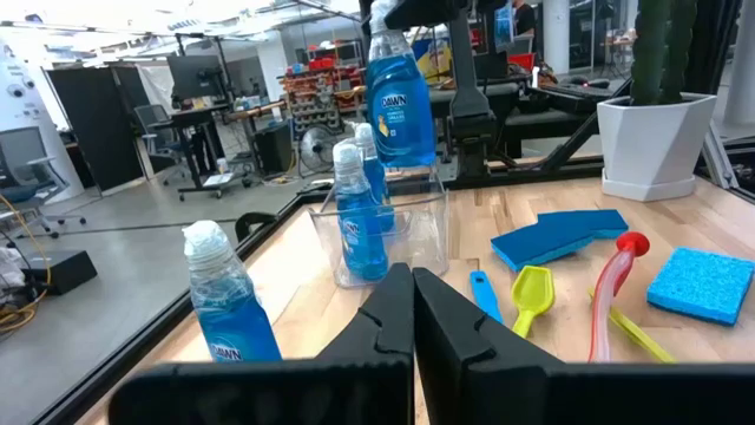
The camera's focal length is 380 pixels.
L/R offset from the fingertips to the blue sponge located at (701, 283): right: 27.6 centimeters
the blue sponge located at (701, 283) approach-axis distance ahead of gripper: 20.2 centimeters
